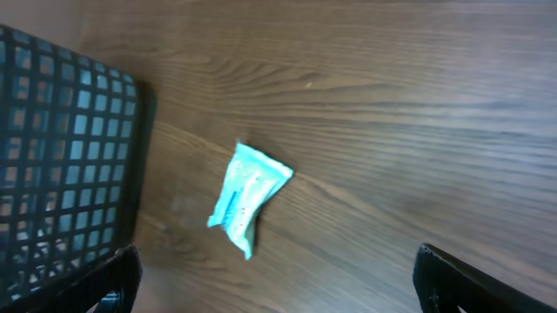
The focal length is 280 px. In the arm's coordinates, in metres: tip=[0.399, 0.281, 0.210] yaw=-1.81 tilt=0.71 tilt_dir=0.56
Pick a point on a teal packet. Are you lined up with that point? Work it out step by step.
Teal packet: at (258, 175)
Spot straight below the gripper: (390, 199)
Gap right in the picture ~ -0.144 m
Gap up in the picture ~ 0.021 m
Picture right, in the arm's axes = (cos(yaw), sin(yaw)) = (cos(-1.81), sin(-1.81)) = (-0.237, -0.972)
Picture up, in the arm's axes = (-sin(yaw), cos(yaw)) = (0.972, -0.237)
Move = gap right * picture right + gap up * picture up = -0.144 * (-0.237, -0.972) + 0.021 * (0.972, -0.237) = (0.055, 0.135) m
Goal = tip + move = (0.399, 0.281) + (0.055, 0.135) = (0.454, 0.416) m
Distance to move = sqrt(0.055**2 + 0.135**2) = 0.146 m
Lined up (within 0.02 m)? 0.146 >= 0.02, so no
